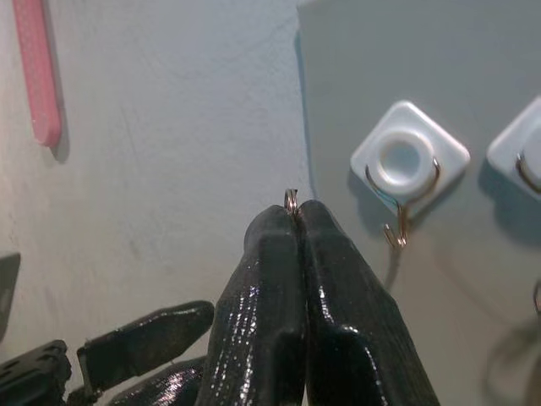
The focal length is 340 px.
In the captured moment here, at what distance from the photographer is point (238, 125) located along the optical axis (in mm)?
215

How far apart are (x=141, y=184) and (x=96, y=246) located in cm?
14.9

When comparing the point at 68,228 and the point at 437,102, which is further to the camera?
the point at 68,228

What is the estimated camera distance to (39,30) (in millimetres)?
425

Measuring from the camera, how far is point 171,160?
0.277 meters

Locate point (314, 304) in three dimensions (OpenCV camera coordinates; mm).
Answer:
(8, 19, 63)

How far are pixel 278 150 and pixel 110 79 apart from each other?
23.4cm

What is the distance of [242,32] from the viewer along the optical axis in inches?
8.14

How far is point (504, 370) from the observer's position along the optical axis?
127mm

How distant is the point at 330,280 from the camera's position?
0.065 m

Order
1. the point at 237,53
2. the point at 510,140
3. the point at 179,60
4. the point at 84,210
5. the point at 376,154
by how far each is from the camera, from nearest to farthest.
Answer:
the point at 510,140 → the point at 376,154 → the point at 237,53 → the point at 179,60 → the point at 84,210

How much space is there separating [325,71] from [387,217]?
0.075 metres

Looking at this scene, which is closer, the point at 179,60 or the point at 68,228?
the point at 179,60

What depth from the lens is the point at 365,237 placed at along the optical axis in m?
0.158

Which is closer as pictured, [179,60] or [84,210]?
[179,60]

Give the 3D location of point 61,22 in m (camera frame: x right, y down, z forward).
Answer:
(-0.240, -0.201, 0.396)

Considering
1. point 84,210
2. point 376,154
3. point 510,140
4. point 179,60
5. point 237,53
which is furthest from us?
point 84,210

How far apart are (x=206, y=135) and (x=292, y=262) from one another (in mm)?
186

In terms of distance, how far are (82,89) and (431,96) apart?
1.232ft

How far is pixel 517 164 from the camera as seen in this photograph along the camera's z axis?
0.116m

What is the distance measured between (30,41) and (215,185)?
14.99 inches

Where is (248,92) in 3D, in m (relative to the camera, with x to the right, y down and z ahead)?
(-0.013, -0.063, 0.206)

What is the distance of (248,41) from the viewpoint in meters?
0.203
